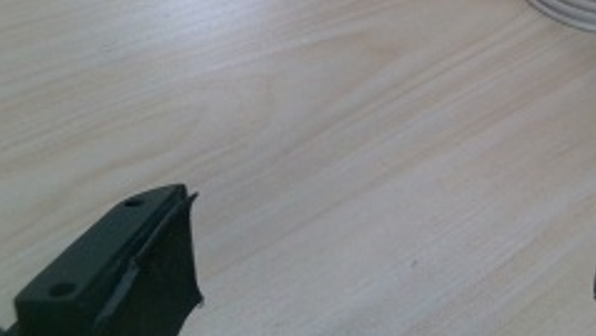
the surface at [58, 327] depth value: 6.7 cm
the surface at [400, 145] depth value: 19.4 cm
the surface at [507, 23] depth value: 23.8 cm
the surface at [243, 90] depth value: 20.9 cm
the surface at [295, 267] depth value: 16.4 cm
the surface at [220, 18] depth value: 23.5 cm
